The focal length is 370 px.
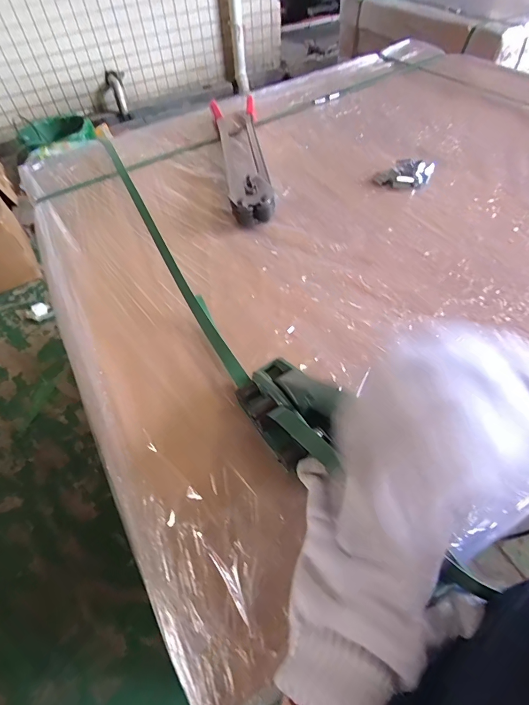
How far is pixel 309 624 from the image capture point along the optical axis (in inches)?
10.35

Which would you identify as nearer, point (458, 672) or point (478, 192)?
point (458, 672)

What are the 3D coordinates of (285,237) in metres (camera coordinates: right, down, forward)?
(0.035, -0.191, 0.615)

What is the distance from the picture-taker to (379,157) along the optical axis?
745 millimetres

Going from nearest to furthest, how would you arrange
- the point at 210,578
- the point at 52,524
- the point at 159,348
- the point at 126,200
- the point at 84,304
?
1. the point at 210,578
2. the point at 159,348
3. the point at 84,304
4. the point at 126,200
5. the point at 52,524

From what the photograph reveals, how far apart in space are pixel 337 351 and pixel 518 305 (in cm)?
24.9

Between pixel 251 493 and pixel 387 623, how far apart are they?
154 millimetres

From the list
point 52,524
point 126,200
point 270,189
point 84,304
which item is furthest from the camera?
point 52,524

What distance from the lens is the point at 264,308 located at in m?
0.517

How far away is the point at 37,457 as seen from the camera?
1.456m

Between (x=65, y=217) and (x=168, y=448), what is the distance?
53.7 cm

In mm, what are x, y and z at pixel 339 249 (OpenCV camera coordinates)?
(118, -162, 583)

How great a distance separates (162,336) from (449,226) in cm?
48.6

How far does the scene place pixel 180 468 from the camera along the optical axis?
374 mm

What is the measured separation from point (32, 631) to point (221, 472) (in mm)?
1176

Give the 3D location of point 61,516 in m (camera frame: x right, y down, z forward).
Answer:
(-0.726, 0.585, 1.324)

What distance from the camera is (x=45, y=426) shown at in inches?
61.02

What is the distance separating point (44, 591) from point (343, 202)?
1386 millimetres

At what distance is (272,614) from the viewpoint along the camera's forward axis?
11.78 inches

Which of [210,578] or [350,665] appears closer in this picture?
[350,665]

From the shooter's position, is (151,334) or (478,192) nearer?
(151,334)

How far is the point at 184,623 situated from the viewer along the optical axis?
0.298 meters

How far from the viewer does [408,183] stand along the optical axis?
67.6cm
